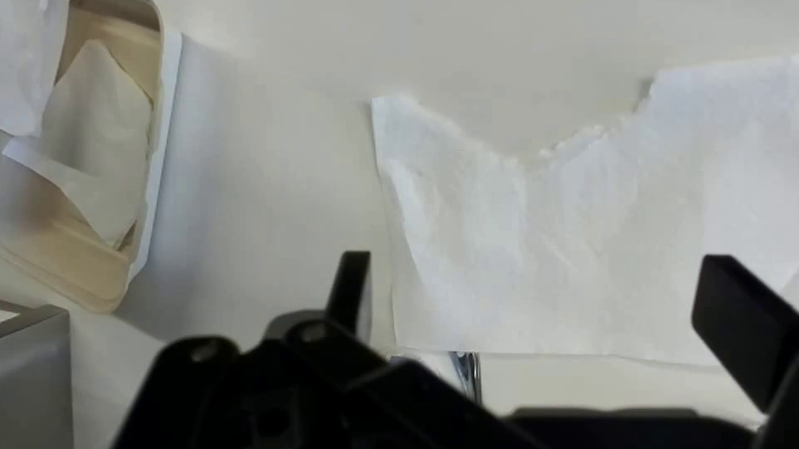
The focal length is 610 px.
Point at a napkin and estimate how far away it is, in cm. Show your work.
Position in the image: (550, 242)
Opposite edges: (622, 121), (646, 359)
Size in the image = √((646 − 622)² + (359 − 121)²) = 239 px
Actual size ≈ 15.1 cm
Distance from the camera = focal length × actual size ÷ size in the image = 610 × 15.1 ÷ 239 = 38.5 cm
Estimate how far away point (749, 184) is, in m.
0.349
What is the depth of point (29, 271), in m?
0.494
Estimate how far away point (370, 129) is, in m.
0.420
